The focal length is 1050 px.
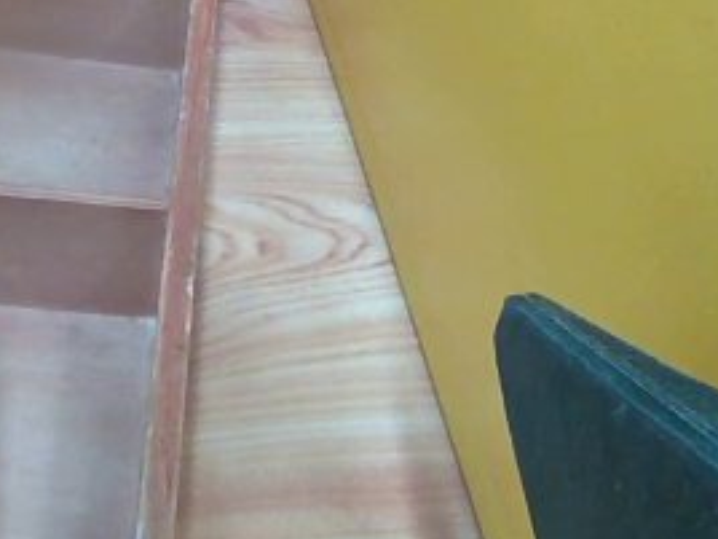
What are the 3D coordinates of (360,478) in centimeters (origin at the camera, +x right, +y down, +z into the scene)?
(-0.1, 4.7, 24.3)

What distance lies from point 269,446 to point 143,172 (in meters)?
0.083

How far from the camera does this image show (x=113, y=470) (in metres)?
0.230

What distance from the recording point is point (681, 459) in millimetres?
101

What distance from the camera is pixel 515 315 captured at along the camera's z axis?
0.149m

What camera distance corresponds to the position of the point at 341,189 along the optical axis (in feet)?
0.941

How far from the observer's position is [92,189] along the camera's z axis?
0.884 ft

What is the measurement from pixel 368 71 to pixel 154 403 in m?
0.121

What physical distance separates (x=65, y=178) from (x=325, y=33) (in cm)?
9.1

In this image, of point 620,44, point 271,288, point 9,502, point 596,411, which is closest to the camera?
point 596,411

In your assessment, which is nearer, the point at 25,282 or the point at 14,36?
the point at 25,282

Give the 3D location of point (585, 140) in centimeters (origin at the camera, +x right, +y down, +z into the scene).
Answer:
(3.7, -2.2, 18.0)

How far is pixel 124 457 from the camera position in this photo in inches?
9.14

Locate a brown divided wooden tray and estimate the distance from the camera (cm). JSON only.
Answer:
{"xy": [170, 328], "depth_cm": 20.3}

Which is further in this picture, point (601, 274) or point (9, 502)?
point (9, 502)

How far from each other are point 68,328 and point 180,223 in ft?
0.162

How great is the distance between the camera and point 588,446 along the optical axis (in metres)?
0.123

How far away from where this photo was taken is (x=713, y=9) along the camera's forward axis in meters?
0.145
